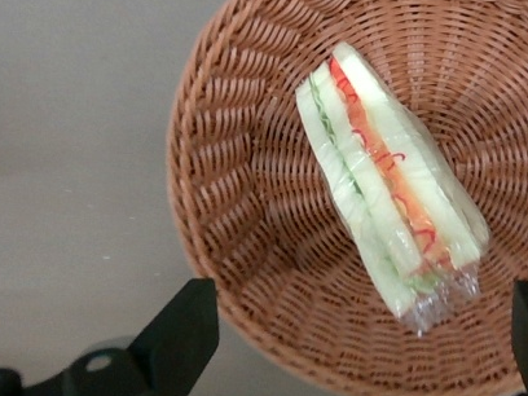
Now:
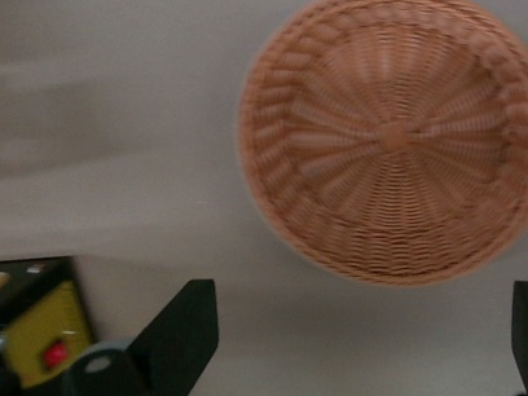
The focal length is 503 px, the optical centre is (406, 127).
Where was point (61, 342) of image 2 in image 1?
out of view
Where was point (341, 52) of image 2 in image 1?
[347, 31]
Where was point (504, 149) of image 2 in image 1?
out of view
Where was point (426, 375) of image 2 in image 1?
out of view
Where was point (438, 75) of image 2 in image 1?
[493, 75]
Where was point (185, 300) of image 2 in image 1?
on the gripper
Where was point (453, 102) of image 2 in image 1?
[513, 118]
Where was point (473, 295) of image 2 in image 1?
out of view
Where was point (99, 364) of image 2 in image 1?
on the gripper
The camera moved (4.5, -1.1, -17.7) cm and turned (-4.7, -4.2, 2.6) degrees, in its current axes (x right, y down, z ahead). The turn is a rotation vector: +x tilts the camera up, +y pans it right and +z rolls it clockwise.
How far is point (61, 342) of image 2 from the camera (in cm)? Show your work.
Same point in image 1: out of view, so can't triangulate
Estimated depth ~ 54.8 cm
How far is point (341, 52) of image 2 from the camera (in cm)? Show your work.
Same point in image 1: (347, 31)
Lens distortion: small
With the camera's turn undone = (347, 31) rotated by (4.7, 4.2, -2.6) degrees = (378, -10)
Shift in y = -10 - 52 = -62 px
Pixels from centre = -10 - 127 = -137 px
Depth = (focal length * move down - pixels from centre * move ahead) / shift = (503 * (-1.1) - (-137) * (-17.7)) / (-62) = (-553.3 - 2424.9) / (-62) = -2978.2 / (-62) = 48.0 cm
